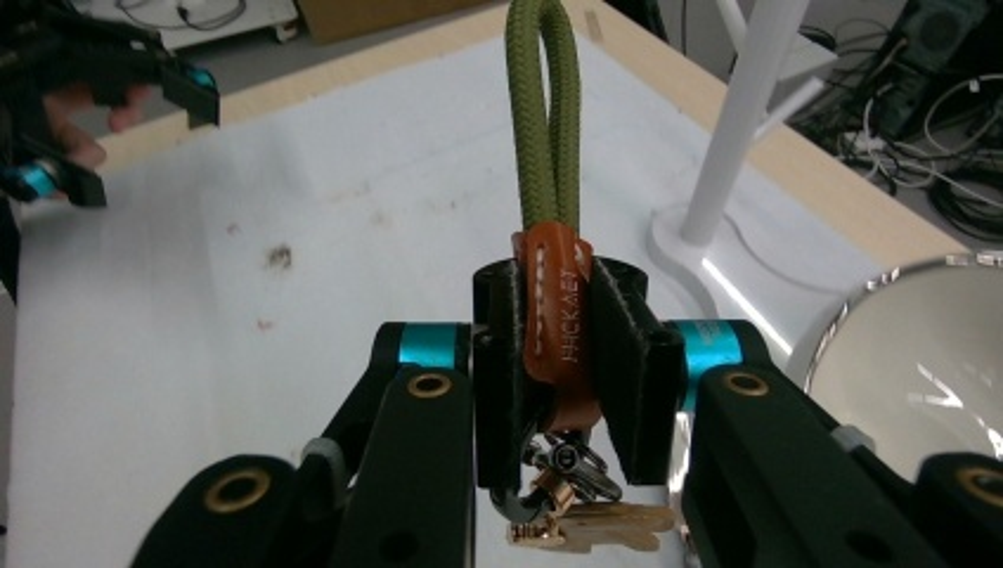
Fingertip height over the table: 17.3cm
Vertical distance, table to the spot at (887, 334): 6.1cm
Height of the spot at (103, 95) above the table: 9.4cm
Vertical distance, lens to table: 26.8cm
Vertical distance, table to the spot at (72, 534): 0.0cm
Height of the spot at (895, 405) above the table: 3.0cm
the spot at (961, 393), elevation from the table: 4.4cm
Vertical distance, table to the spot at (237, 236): 0.0cm
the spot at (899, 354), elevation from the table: 5.1cm
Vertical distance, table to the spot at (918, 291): 8.4cm
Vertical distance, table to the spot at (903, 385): 3.8cm
